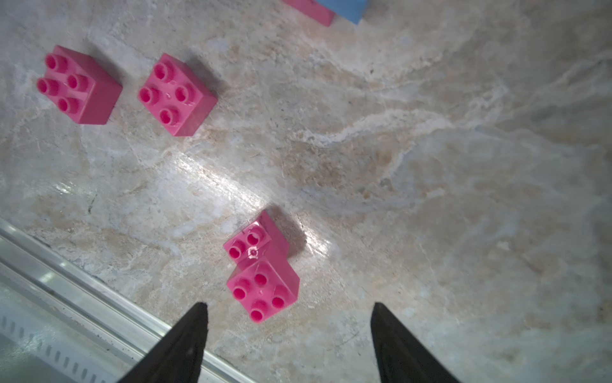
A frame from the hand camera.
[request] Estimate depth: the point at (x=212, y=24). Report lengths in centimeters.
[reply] Depth: 13.3 cm.
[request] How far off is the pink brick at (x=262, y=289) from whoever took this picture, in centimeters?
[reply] About 12.5 cm.
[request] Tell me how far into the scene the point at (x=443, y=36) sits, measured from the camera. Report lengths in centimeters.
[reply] 11.7 cm, roughly.
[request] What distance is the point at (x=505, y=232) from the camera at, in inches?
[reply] 5.3 in or so.
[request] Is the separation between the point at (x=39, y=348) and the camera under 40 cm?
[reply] yes
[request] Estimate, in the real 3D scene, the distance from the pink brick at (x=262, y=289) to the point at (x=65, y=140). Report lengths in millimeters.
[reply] Somewhere around 187 mm.
